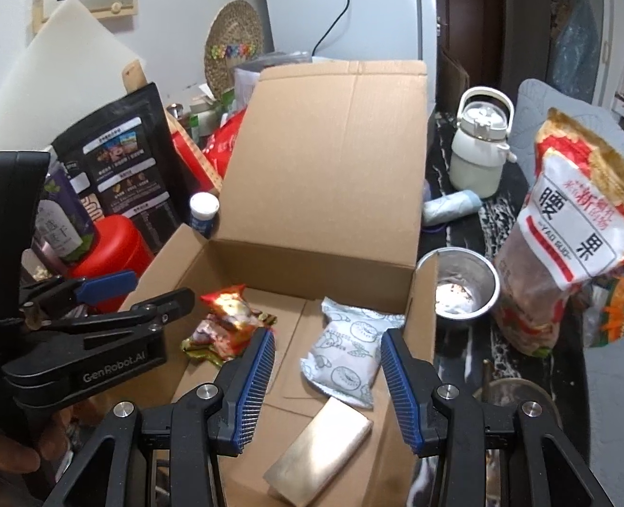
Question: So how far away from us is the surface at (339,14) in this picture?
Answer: 64.6cm

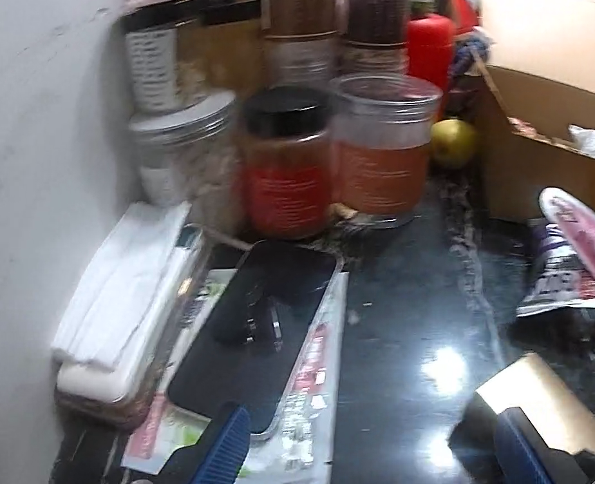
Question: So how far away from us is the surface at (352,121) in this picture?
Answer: 27.4cm

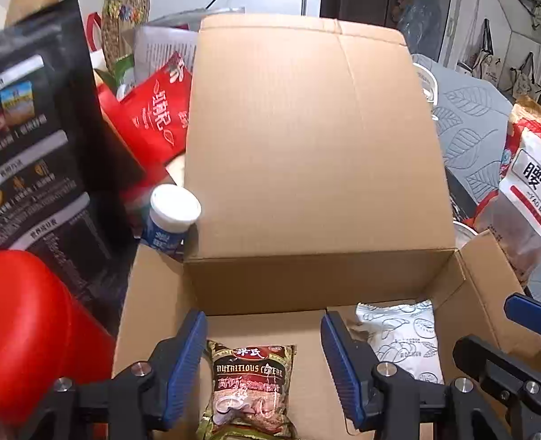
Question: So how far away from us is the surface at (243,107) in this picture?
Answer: 20.9cm

